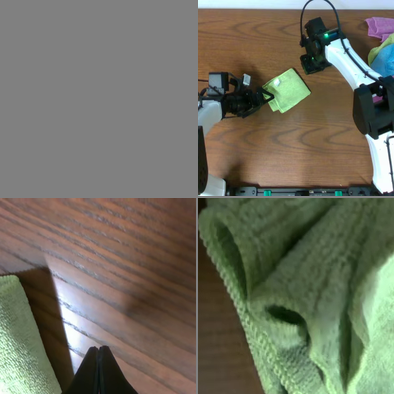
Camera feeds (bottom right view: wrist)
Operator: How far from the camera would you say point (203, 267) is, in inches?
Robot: Looks like 4.4 in.
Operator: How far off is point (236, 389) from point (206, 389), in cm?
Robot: They're about 1.4 cm apart.
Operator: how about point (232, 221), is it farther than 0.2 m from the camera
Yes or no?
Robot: no
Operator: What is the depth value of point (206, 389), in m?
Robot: Estimated at 0.120 m.
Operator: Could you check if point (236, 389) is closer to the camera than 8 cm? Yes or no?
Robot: no
